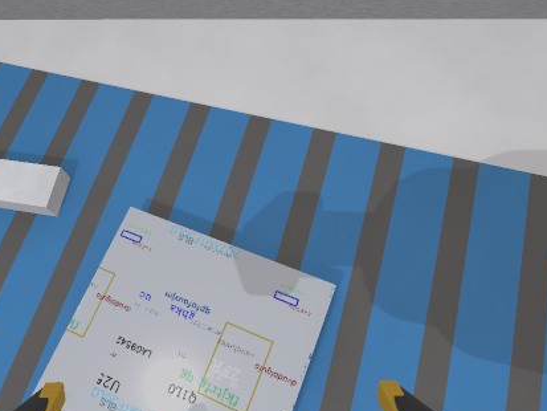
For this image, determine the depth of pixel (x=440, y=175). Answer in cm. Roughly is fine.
Maybe 30 cm.
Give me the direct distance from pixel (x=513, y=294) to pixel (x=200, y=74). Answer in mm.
Straight line: 233 mm.
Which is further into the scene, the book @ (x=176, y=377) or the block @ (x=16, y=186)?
The block, it's more distant.
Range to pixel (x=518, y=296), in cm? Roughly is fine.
28 cm or so.
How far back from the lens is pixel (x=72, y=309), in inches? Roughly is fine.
11 in.
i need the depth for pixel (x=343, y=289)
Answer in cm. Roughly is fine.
I'd estimate 28 cm.
